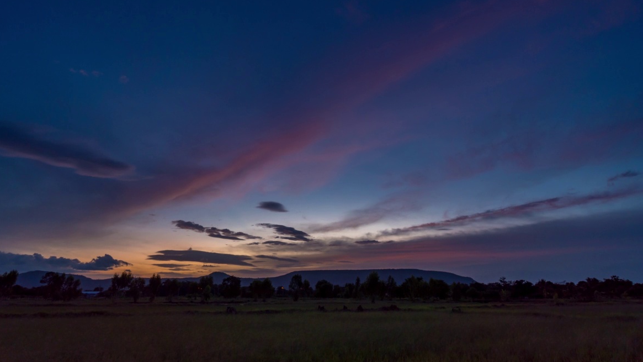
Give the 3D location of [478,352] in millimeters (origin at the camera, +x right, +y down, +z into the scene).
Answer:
(7220, 7956, 14320)

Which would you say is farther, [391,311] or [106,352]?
[391,311]

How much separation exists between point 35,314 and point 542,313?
60.1m

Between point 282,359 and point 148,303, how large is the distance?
70917 mm

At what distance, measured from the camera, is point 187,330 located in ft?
72.6

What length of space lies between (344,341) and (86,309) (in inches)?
1824

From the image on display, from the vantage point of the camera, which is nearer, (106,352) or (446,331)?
(106,352)

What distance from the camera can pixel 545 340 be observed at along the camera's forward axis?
54.9 ft

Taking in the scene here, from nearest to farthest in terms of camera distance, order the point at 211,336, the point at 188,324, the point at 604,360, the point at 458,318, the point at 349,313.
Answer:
the point at 604,360, the point at 211,336, the point at 188,324, the point at 458,318, the point at 349,313

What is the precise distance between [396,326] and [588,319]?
21.5 m

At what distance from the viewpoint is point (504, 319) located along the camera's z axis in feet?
99.6

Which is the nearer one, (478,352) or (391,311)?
(478,352)

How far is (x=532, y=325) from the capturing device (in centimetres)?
2539

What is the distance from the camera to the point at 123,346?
15797 mm

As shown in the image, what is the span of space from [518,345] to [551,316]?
26241 mm

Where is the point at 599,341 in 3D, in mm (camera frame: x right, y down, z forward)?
(14492, 8473, 16174)

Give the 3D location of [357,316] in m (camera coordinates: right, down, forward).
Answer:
(4.11, 15.43, 35.15)

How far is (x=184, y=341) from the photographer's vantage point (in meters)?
17.4

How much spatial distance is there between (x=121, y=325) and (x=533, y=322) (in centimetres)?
3514

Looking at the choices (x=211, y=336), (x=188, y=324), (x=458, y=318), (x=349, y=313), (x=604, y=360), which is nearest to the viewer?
(x=604, y=360)

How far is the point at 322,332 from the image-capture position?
21610mm

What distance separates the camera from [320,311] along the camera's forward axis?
45.1 meters

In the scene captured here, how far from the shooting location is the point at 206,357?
13.2 meters
